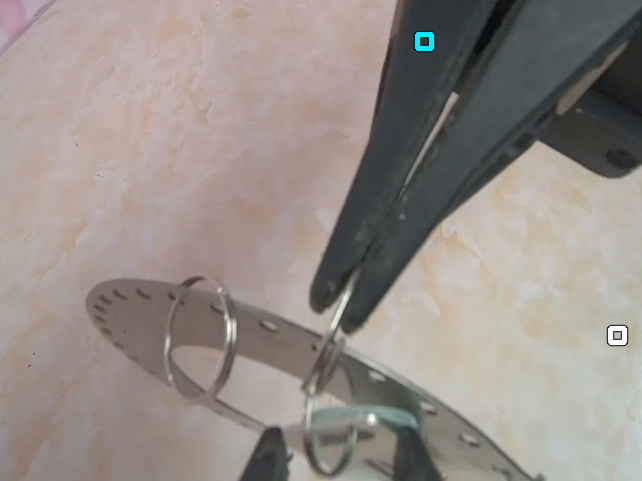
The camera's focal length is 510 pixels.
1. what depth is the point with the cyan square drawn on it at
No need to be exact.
8cm
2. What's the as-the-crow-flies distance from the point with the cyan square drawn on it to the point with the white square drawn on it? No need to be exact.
30cm
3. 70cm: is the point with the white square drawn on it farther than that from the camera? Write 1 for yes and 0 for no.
0
